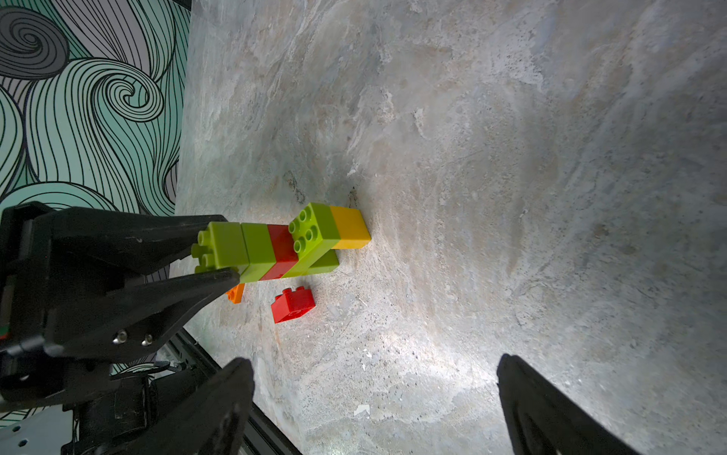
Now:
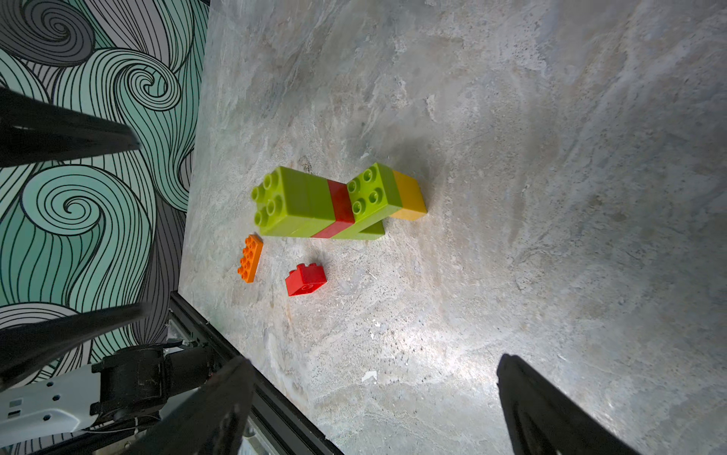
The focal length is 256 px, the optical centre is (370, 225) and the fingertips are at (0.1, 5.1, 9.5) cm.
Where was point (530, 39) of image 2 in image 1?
[524, 49]
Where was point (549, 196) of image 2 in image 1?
[550, 224]
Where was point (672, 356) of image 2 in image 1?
[693, 409]
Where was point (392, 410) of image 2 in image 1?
[386, 448]
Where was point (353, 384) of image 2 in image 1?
[346, 417]
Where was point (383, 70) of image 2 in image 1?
[368, 81]
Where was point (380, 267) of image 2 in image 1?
[370, 293]
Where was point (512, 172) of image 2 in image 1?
[509, 195]
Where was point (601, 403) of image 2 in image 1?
out of view
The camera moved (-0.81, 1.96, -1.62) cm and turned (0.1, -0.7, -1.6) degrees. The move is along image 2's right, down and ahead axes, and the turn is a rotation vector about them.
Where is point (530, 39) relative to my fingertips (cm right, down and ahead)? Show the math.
Match in image 1: (524, 49)
Lens distortion: small, but non-square pixels can throw off triangulation
Depth by eye ≈ 17.4 cm
Right of the camera ≈ 10.9 cm
Down from the camera ≈ -11.8 cm
Offset = (right, down, depth) - fingertips = (10.9, -11.8, 17.4) - (0.1, 5.1, 9.5) = (10.8, -16.9, 7.9) cm
Between the fingers? no
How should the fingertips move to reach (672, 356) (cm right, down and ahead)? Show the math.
Match in image 1: (693, 409)
Lens distortion: small
With the camera's turn undone = (693, 409) rotated by (-0.1, 0.7, 1.6) degrees = (696, 422)
Disparity in y = 422 - 356 = 66 px
Pixels from centre = 422 - 225 = 197 px
Depth = (focal length · move down - pixels from centre · move ahead) / disparity = (256 · 1.96 - 197 · (-1.62)) / 66 = (501.76 - (-319.14)) / 66 = 820.9 / 66 = 12.4 cm
Right of the camera ≈ 14.7 cm
Down from the camera ≈ 6.0 cm
Offset = (right, down, depth) - fingertips = (14.7, 6.0, 12.4) - (0.1, 5.1, 9.5) = (14.6, 0.9, 2.9) cm
Between the fingers? no
